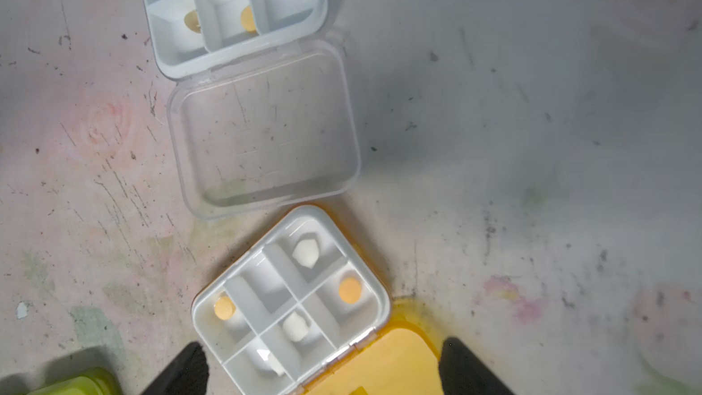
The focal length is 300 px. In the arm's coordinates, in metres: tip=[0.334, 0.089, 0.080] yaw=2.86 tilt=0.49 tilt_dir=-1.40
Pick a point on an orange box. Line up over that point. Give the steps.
Orange box: at (290, 303)
Where the gripper would land: (342, 284)
Offset right in the image: about -0.025 m
Offset up in the image: about -0.008 m
Image right, in the arm's axes = (cos(yaw), sin(yaw)) = (cos(2.86), sin(2.86)) = (-0.961, 0.278)
Image up, in the arm's axes = (-sin(yaw), cos(yaw)) = (-0.278, -0.961)
Move = offset right * image right + offset up * image up = -0.025 * (-0.961, 0.278) + (-0.008) * (-0.278, -0.961) = (0.026, 0.001) m
New position = tip + move = (0.334, 0.089) + (0.026, 0.001) = (0.360, 0.090) m
Length of the move = sqrt(0.026^2 + 0.001^2) = 0.026 m
Lined up already (within 0.02 m)? 0.026 >= 0.02, so no
